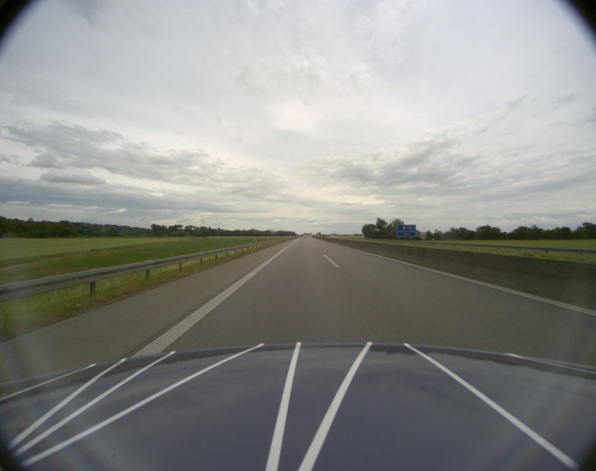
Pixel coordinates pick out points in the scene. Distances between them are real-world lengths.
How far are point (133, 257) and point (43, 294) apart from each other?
1401 inches

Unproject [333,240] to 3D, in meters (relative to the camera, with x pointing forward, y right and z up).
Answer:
(39.88, 6.54, -0.54)

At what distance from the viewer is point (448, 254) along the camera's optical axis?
827 cm

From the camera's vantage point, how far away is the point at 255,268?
10.9m

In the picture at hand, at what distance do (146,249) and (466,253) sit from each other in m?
56.2

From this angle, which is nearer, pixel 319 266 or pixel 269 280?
pixel 269 280

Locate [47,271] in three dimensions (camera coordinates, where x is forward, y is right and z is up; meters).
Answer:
(18.95, -22.78, -3.08)

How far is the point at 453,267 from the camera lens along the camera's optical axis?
796 centimetres

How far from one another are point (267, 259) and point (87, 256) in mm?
34071

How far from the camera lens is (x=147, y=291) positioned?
6413mm

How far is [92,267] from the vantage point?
2188cm

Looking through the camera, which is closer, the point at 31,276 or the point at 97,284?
the point at 97,284

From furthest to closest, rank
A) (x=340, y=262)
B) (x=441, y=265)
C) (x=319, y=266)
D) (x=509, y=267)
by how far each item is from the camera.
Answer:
(x=340, y=262)
(x=319, y=266)
(x=441, y=265)
(x=509, y=267)

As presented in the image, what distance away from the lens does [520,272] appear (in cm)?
556

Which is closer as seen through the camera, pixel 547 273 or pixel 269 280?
pixel 547 273

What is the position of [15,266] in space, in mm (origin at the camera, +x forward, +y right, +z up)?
(21407, -28988, -2914)

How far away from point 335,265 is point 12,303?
397 inches

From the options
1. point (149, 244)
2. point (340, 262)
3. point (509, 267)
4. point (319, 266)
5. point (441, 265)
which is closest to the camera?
point (509, 267)

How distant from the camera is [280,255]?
17.1 meters

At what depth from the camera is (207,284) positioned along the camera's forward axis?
7416 mm

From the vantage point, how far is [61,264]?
23.1m

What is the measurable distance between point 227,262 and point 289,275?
5.95 m

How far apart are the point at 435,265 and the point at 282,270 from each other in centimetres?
671
